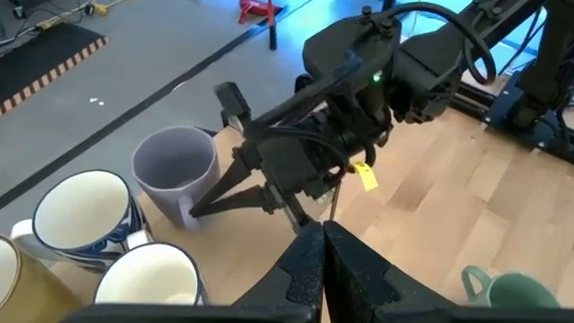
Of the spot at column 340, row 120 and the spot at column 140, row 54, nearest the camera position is the spot at column 340, row 120.
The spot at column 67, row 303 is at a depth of 0.33 metres.
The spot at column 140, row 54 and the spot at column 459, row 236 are 2.31 metres apart.
